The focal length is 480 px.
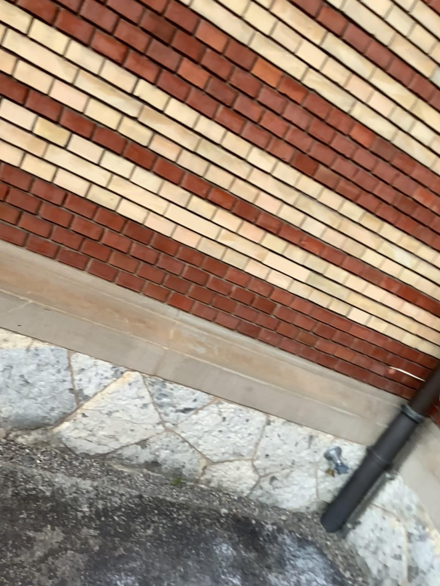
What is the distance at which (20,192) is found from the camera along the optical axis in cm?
183

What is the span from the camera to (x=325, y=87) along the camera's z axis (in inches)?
76.3

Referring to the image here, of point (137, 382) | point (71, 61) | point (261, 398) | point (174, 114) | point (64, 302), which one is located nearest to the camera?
point (71, 61)

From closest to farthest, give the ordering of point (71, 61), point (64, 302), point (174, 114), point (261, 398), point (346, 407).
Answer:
point (71, 61), point (174, 114), point (64, 302), point (261, 398), point (346, 407)

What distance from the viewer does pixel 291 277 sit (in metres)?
2.27

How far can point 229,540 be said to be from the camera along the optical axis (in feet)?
7.43

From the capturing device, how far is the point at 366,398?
2.62 meters

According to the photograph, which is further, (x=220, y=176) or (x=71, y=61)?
(x=220, y=176)

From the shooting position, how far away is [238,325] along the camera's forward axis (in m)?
2.31

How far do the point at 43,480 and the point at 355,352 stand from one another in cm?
162

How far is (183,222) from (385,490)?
1.80 m

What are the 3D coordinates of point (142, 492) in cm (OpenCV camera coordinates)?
(-36, 96, 226)

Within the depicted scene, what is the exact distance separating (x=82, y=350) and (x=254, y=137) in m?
1.14

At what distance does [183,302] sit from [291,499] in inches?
54.6

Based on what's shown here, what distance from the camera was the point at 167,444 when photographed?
237 cm

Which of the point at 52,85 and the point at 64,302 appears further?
the point at 64,302

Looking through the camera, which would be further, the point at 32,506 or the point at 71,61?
the point at 32,506

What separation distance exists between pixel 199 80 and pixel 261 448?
1804 mm

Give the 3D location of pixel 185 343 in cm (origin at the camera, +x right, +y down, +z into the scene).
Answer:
(-15, 26, 220)

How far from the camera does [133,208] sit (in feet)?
6.40

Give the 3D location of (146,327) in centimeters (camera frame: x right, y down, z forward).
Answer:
(-32, 18, 213)

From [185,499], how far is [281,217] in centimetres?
144

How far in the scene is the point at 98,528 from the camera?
1.96 meters
